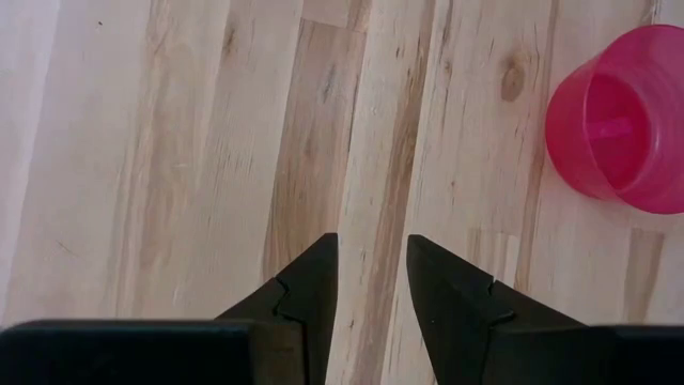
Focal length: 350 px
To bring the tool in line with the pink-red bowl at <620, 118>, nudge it right.
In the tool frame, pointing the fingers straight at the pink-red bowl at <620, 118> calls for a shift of 19.6 centimetres right and 2.3 centimetres up.
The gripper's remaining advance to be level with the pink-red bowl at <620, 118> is 16.6 centimetres.
